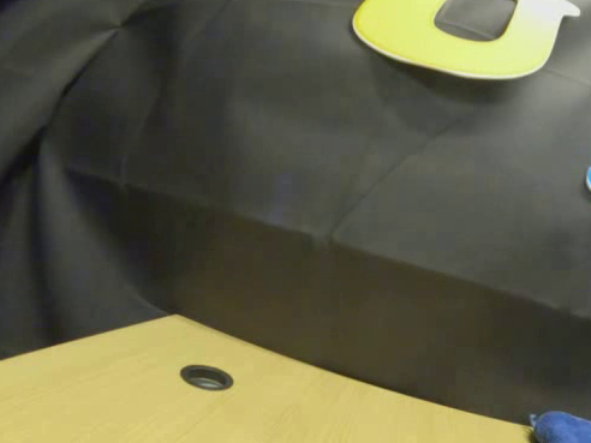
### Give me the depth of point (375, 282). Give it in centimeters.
47.9 cm

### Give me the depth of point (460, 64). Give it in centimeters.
48.8 cm

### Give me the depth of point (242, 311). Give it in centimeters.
53.3 cm

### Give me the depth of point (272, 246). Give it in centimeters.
51.9 cm

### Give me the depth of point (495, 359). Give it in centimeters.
42.1 cm

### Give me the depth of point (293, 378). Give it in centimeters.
43.3 cm

